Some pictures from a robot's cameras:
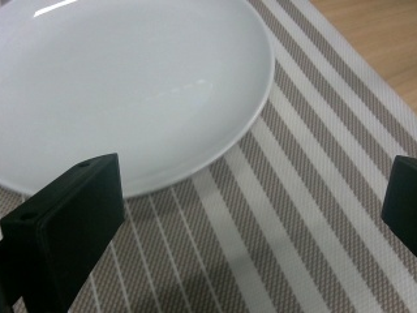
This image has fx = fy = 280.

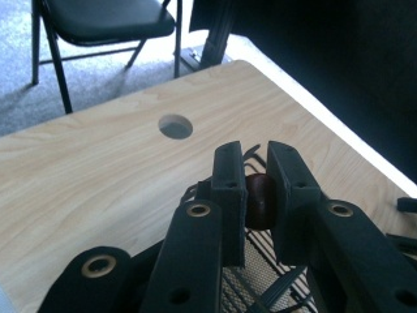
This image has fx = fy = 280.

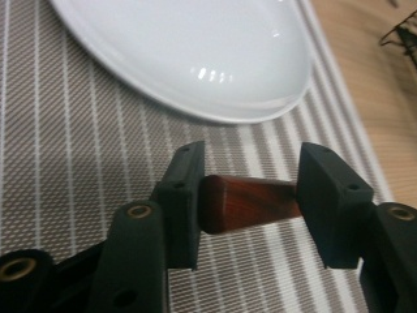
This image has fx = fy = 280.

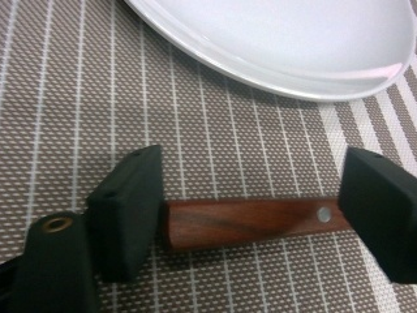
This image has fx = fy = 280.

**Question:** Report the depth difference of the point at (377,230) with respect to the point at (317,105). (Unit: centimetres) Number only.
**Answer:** -7

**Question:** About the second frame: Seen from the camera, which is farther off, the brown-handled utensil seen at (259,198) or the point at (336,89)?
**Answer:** point at (336,89)

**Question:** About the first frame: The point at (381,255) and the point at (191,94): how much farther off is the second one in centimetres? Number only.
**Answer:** 5

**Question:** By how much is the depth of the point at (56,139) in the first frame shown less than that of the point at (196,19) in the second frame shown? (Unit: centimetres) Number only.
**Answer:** 121

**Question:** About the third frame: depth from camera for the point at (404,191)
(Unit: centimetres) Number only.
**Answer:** 25

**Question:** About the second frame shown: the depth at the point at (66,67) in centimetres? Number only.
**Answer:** 128

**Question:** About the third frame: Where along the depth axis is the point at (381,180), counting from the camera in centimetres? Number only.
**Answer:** 24

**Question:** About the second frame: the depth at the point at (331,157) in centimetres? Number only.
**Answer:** 46

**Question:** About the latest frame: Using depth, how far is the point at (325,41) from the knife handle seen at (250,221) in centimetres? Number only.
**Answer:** 13

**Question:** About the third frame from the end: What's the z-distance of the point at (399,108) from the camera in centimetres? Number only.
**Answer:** 107

